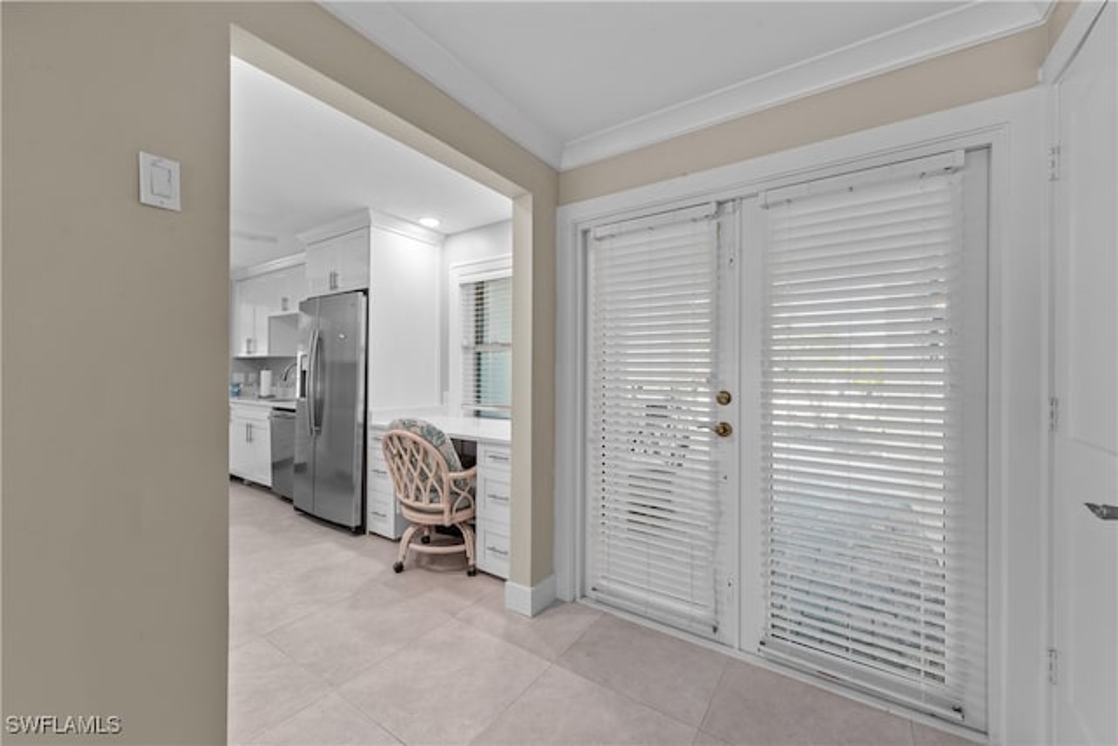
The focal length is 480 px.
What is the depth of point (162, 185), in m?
1.102
